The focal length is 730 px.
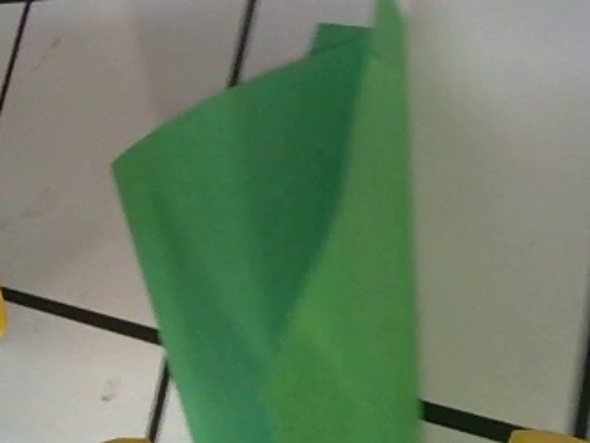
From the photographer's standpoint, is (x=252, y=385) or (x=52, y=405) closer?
(x=252, y=385)

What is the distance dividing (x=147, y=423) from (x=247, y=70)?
95 millimetres

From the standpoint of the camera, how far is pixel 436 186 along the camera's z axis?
0.515 feet

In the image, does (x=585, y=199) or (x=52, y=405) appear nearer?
(x=585, y=199)

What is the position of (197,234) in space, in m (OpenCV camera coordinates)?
(-0.023, 0.003, 0.170)

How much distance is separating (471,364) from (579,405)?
22mm

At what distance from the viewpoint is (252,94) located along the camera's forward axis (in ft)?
0.568

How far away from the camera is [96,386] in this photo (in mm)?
198

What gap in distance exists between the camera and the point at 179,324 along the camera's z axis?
17.0cm

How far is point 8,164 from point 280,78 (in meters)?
0.113

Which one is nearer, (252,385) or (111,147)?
(252,385)

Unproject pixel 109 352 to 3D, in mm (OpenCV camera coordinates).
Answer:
(-50, 35, 198)

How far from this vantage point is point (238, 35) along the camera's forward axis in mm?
197

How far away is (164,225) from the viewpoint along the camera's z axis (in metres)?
0.175

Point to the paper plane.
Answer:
(295, 346)

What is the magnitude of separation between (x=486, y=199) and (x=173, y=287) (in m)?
0.074

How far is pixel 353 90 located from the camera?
16.8 centimetres

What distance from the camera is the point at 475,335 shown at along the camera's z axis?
0.146 m
